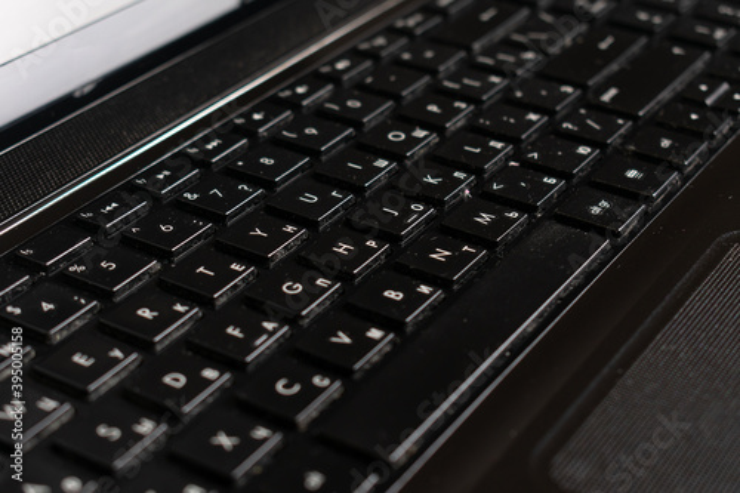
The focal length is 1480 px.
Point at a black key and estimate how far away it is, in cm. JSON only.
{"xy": [461, 356], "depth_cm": 27.6}
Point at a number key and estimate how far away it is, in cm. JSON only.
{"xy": [113, 271], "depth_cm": 29.2}
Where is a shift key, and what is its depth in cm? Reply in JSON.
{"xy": [650, 79], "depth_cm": 36.3}
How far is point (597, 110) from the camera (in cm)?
35.1
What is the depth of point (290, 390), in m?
0.266
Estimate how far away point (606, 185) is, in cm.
32.0
